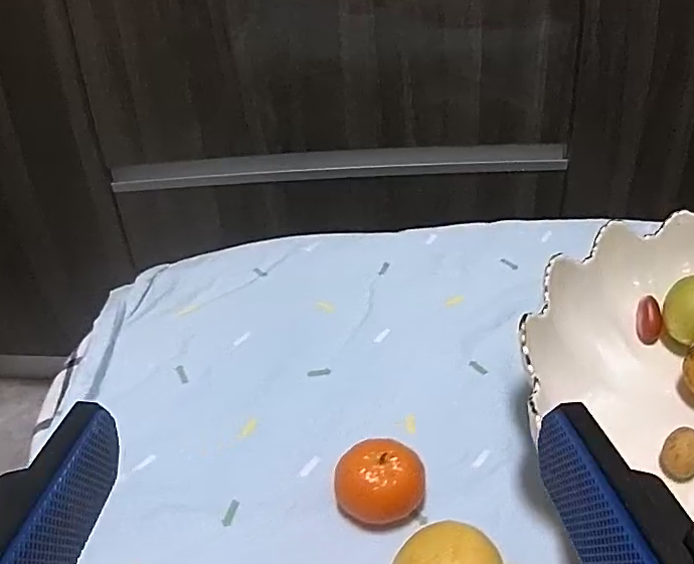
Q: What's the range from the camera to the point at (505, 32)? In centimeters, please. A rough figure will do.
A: 64 centimeters
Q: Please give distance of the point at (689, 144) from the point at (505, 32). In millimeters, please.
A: 309 millimeters
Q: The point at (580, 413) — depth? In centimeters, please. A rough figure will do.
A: 11 centimeters
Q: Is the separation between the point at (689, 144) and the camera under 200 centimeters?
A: yes
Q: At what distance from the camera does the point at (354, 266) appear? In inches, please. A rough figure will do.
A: 19 inches
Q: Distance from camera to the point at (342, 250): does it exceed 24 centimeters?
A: yes
